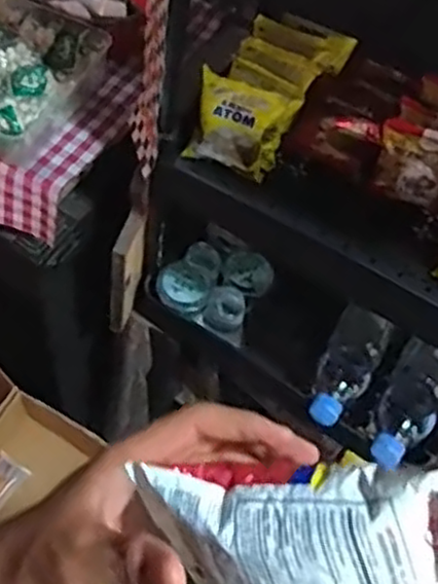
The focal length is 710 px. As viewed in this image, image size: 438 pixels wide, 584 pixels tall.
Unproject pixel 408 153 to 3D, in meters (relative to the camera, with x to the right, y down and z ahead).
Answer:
(0.197, -0.150, 0.767)

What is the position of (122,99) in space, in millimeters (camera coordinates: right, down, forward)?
(-116, -238, 837)

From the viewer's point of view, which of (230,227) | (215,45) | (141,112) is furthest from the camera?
(230,227)

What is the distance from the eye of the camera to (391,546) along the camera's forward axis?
302mm

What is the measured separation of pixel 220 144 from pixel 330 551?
543 mm

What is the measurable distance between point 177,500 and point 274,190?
0.527 meters

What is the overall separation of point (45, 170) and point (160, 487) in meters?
0.521

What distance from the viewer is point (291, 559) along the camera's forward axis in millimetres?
313

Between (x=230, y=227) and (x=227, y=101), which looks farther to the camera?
(x=230, y=227)

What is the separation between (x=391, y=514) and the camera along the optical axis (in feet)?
0.975

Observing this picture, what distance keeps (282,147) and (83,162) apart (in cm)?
23.1

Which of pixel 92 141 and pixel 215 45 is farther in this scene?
pixel 215 45

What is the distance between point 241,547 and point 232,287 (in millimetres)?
683

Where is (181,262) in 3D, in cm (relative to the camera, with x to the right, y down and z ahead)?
(-5.3, -4.4, 99.2)

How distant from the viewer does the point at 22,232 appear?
2.812 ft

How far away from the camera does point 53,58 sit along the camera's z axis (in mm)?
804

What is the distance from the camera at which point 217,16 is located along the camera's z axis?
91.9 cm

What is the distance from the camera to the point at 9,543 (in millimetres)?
346

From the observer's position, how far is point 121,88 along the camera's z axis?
0.847 m

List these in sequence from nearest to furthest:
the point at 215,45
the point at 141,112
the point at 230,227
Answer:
1. the point at 141,112
2. the point at 215,45
3. the point at 230,227

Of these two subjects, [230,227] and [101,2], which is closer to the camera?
[101,2]

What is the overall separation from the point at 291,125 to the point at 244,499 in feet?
1.885

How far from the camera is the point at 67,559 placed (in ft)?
1.039
